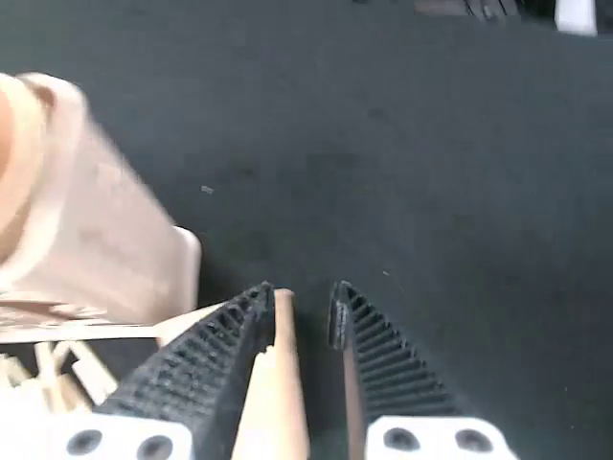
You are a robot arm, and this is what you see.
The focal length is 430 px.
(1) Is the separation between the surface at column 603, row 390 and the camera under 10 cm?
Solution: no
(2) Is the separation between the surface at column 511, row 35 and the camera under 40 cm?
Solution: yes
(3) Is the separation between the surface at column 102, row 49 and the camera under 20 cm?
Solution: no
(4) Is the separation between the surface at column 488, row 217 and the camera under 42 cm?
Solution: yes
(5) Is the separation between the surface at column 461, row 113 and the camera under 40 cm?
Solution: yes
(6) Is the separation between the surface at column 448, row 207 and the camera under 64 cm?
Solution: yes
